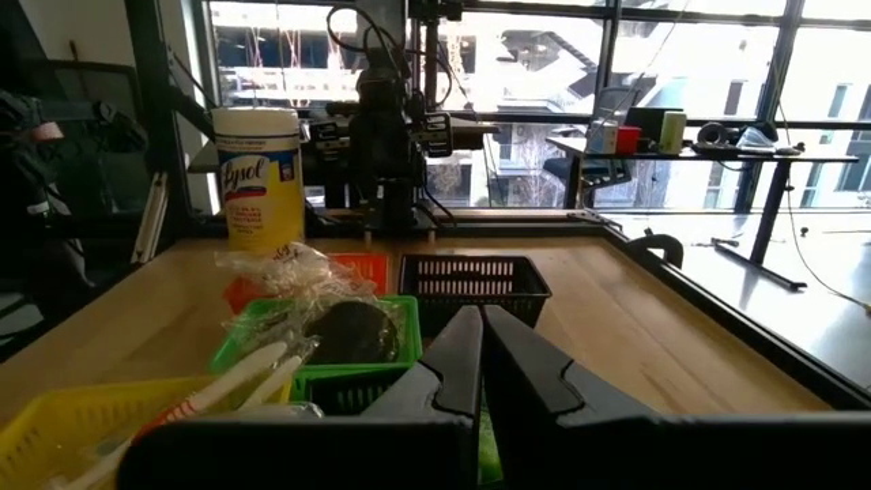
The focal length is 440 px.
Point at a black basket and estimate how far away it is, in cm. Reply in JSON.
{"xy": [452, 281], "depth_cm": 53.9}
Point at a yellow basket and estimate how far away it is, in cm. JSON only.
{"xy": [76, 417], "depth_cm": 27.6}
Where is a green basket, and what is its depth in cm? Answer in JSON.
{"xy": [261, 306], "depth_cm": 38.5}
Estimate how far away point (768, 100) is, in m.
3.71
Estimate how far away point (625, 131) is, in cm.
232.7
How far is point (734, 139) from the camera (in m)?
2.74
